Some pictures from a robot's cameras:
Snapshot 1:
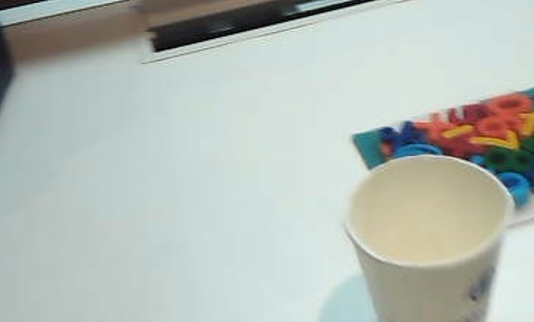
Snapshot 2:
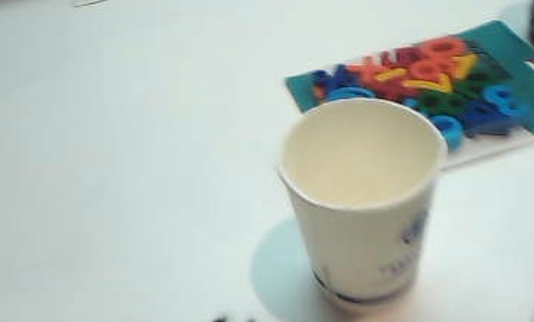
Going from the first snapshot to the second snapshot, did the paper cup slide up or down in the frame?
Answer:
Up.
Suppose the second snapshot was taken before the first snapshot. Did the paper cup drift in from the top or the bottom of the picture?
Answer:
The top.
